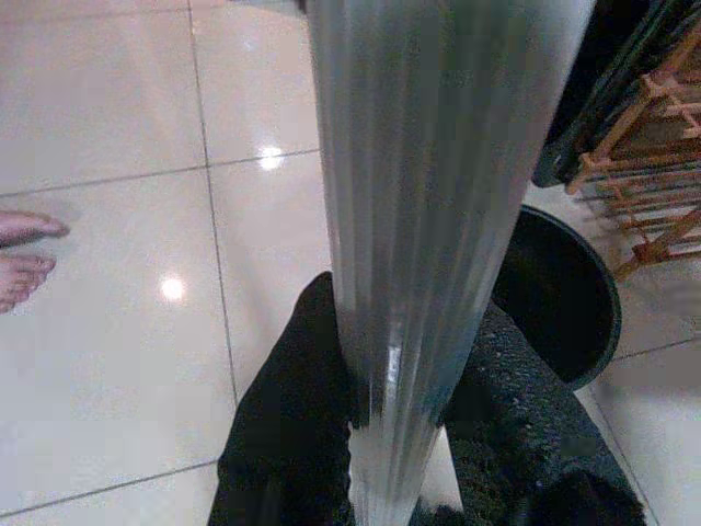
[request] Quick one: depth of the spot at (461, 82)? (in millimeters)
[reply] About 47 mm from the camera.
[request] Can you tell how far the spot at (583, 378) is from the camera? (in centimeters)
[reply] About 49.0 cm.
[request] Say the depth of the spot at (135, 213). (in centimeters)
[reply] Depth: 85.4 cm.
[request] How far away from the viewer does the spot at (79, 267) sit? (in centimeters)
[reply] It's roughly 79.6 cm from the lens.
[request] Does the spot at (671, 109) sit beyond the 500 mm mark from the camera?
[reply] Yes.
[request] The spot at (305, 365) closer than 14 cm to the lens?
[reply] Yes.
